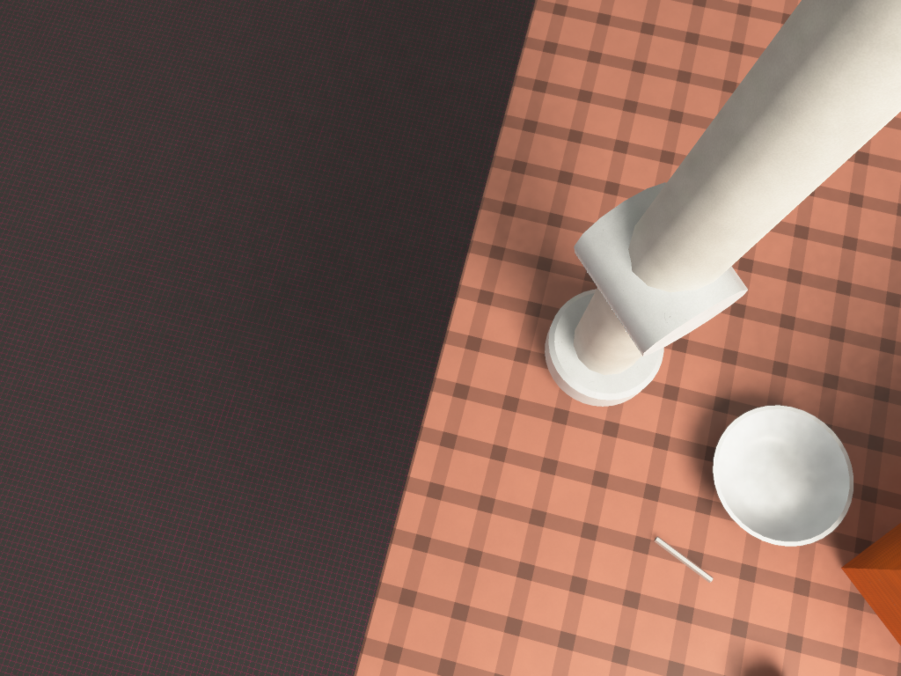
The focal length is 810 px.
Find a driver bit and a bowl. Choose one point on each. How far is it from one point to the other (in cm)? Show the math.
Driver bit: pixel (684, 559), depth: about 59.5 cm
Bowl: pixel (783, 475), depth: about 61.1 cm
Offset in the image plane: about 9.9 cm
Depth offset = 61.1 - 59.5 = 1.6 cm
Total distance = sqrt(offset in the image plane^2 + depth offset^2) = sqrt(9.9^2 + 1.6^2) = 10.0 cm
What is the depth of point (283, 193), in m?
1.658
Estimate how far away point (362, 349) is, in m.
1.572
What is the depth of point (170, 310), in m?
1.595
